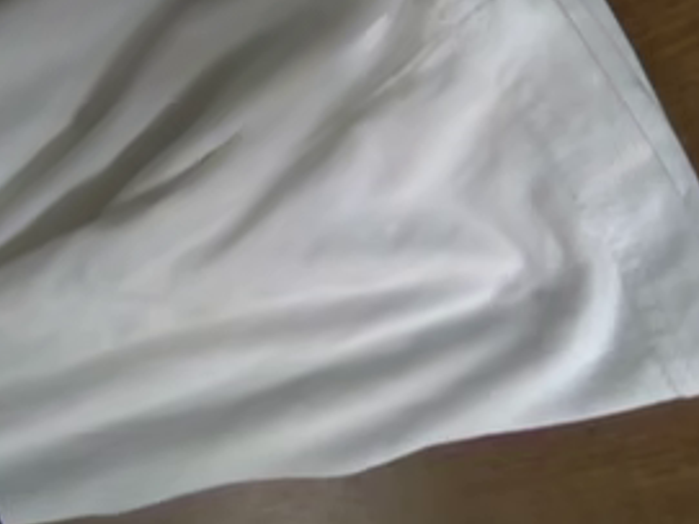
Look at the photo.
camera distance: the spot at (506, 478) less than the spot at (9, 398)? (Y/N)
Y.
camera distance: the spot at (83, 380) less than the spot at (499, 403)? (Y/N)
N.
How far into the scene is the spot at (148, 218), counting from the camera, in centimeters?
Approx. 23.7 cm.
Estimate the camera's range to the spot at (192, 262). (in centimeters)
Approx. 24.5 cm.
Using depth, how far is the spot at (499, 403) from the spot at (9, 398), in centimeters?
Approx. 17.0 cm.
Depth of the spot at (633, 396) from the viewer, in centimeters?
Approx. 21.9 cm.
